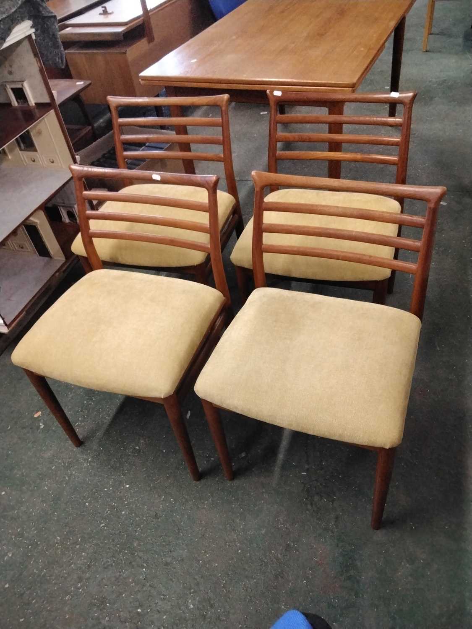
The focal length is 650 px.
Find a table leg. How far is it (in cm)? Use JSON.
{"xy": [397, 61], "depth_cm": 335.5}
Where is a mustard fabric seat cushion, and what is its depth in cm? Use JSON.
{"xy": [316, 365], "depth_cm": 157.3}
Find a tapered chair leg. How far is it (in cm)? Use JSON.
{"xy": [181, 434], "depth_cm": 175.0}
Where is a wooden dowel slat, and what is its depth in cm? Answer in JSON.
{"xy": [345, 213], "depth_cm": 162.8}
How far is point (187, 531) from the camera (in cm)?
182.6
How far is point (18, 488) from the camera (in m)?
1.995
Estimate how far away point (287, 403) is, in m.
1.534
